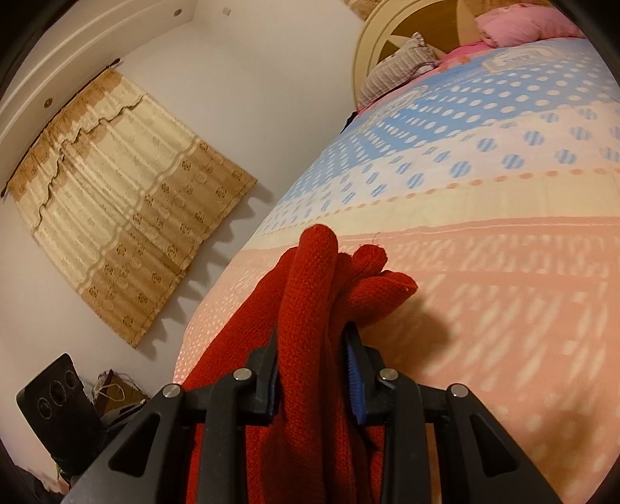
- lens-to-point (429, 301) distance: 166 millimeters
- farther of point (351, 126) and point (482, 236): Point (351, 126)
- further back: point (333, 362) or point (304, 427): Point (333, 362)
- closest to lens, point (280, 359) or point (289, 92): Point (280, 359)
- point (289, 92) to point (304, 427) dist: 2393 millimeters
